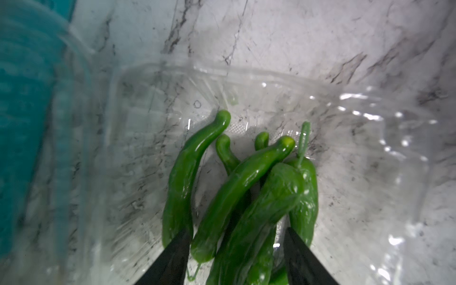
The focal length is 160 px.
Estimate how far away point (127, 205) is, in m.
0.123
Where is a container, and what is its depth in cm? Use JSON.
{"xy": [369, 151], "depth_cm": 10.7}
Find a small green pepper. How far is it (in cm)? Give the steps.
Position in the image: (282, 191)
Edge pixels: (241, 216), (271, 235)
Span in pixels = √((271 - 241)² + (235 - 216)²) = 36 px
Real span ≈ 1.9 cm
Distance from the camera = focal length × real span / span in pixels = 160 × 1.9 / 36 = 8.4 cm
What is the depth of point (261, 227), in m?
0.087
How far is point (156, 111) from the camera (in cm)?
11.1
